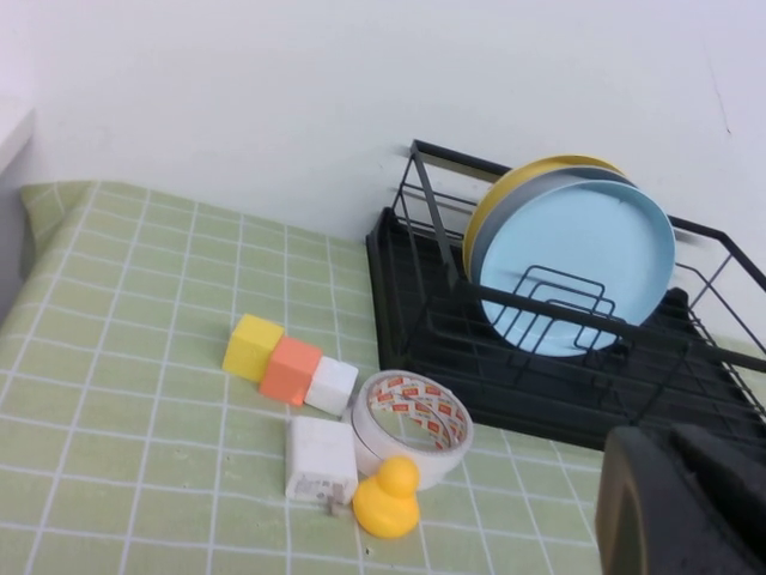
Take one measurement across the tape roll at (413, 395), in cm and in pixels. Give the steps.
Physical size ≈ 9.6 cm
Opposite edges: (346, 411), (470, 447)
Apparent size = √((470 − 346)² + (447 − 411)²) = 129 px
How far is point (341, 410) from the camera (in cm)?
56.7
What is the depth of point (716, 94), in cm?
79.0
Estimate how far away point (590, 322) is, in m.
0.591
